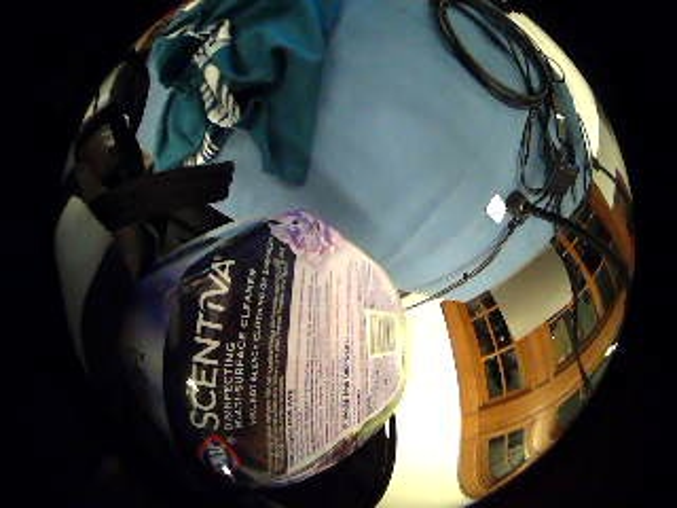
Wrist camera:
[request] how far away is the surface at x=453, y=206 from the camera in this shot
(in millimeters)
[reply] approx. 167 millimeters
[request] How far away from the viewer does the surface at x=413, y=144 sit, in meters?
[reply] approx. 0.131 meters
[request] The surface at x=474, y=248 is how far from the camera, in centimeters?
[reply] approx. 20.6 centimeters
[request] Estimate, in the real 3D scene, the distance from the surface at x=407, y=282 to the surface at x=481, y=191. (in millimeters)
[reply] approx. 194 millimeters
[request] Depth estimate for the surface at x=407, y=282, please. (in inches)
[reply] approx. 11.0 inches
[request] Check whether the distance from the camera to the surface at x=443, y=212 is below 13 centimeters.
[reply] no
